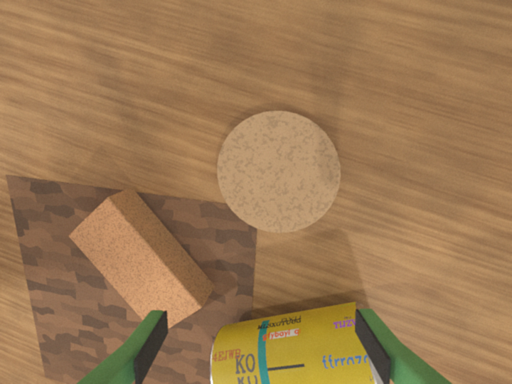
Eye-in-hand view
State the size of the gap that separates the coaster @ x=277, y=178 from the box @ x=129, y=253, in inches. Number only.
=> 2.5
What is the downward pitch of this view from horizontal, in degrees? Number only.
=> 70
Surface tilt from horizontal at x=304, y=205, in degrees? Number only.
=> 0
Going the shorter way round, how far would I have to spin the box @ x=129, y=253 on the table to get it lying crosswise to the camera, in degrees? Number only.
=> 50
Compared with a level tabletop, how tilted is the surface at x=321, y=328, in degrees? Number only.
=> 73
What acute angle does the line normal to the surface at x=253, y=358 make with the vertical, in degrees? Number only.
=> 50
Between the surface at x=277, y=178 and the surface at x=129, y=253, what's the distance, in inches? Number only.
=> 5.3
